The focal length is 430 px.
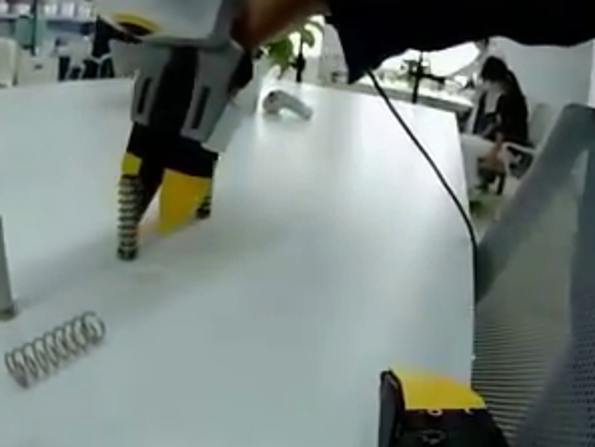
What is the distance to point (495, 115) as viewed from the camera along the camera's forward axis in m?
3.77

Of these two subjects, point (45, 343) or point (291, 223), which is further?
point (291, 223)

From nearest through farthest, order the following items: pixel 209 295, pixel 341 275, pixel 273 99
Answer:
pixel 209 295 → pixel 341 275 → pixel 273 99

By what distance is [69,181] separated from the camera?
0.39 metres

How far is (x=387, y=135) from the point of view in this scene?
0.95m

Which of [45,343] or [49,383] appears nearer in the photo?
[49,383]

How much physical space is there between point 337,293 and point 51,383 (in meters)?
0.19

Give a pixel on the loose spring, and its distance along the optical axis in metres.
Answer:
(53, 347), 0.177 metres

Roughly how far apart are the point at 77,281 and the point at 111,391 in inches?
3.78

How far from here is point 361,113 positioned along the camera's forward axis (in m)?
1.28

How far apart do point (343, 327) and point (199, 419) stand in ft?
0.36

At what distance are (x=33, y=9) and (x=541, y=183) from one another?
4744 mm

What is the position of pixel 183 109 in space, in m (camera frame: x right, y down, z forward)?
(-0.076, -0.077, 0.271)

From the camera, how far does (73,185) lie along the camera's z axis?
1.243 feet

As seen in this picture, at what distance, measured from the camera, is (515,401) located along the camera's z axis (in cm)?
19.9

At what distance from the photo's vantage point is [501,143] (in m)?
3.66

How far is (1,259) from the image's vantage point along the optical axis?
17.1 centimetres

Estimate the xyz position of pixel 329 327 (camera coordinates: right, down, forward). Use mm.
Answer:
(21, 61, 247)
